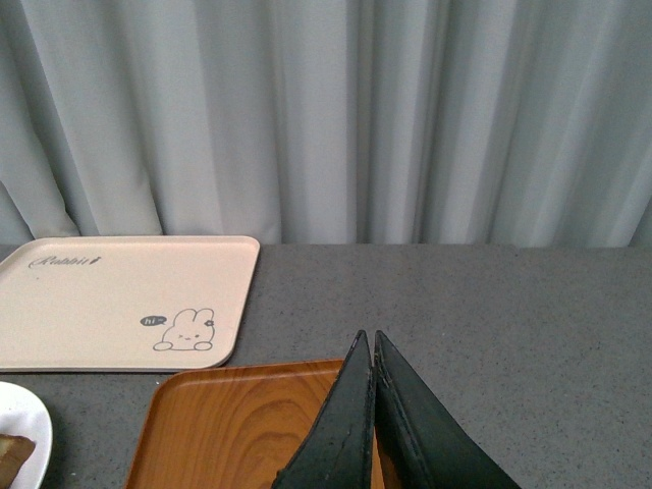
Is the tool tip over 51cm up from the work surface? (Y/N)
N
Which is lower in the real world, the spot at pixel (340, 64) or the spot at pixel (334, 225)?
the spot at pixel (334, 225)
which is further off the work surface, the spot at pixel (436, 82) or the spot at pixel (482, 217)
the spot at pixel (436, 82)
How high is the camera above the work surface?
approximately 34.7cm
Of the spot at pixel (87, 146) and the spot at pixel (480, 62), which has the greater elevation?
the spot at pixel (480, 62)
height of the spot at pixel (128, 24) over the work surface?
approximately 32.0cm
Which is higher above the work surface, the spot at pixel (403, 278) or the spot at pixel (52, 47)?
the spot at pixel (52, 47)
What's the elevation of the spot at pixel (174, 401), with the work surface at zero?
approximately 0.0cm
